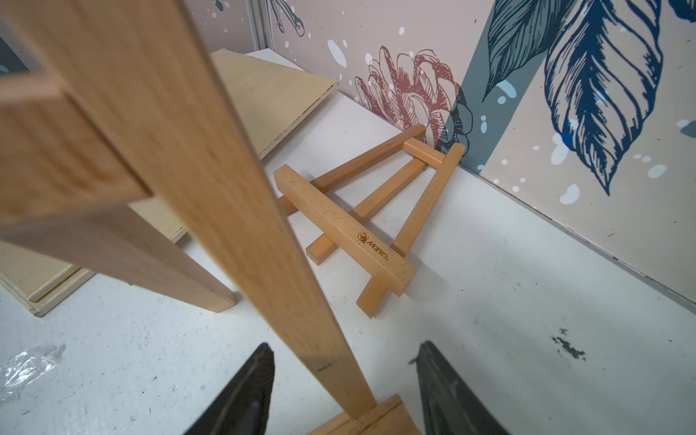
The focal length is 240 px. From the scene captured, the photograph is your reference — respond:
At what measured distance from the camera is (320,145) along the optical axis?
40.1 cm

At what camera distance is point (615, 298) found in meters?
0.267

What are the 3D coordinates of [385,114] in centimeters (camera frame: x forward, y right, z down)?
(49.8, 8.0, -19.1)

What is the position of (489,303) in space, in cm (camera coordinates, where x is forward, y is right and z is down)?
(25.6, 15.1, 8.7)

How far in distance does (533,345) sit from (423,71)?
0.384 meters

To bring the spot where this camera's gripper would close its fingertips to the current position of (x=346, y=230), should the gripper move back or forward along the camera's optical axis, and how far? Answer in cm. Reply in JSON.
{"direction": "forward", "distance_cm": 14.6}

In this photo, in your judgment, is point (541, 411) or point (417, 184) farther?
point (417, 184)

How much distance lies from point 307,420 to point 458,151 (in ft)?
1.130

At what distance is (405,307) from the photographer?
0.814 ft

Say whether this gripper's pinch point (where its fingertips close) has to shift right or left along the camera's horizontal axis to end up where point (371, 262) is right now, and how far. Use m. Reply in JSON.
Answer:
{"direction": "right", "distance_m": 0.023}

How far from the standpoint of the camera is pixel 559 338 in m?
0.238

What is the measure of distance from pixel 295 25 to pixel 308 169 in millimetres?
415

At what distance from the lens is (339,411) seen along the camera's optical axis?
19.4cm

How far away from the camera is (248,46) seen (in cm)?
66.3

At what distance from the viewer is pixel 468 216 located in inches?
12.81

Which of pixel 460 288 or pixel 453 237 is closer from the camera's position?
pixel 460 288

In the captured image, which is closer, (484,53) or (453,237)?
(453,237)

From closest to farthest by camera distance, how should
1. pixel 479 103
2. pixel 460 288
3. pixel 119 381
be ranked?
pixel 119 381 < pixel 460 288 < pixel 479 103

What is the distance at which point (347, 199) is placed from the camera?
1.090 ft

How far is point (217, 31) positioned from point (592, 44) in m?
0.715

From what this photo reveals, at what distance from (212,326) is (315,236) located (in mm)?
132

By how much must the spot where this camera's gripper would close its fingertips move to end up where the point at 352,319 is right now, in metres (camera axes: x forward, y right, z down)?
(0.143, 0.006, 0.044)

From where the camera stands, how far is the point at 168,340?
218 mm

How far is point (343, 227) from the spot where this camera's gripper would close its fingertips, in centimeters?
15.3

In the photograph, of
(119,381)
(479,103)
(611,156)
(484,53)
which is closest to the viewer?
(119,381)

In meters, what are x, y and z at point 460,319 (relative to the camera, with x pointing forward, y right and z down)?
(0.244, 0.114, 0.098)

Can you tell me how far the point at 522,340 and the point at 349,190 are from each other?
24.5 cm
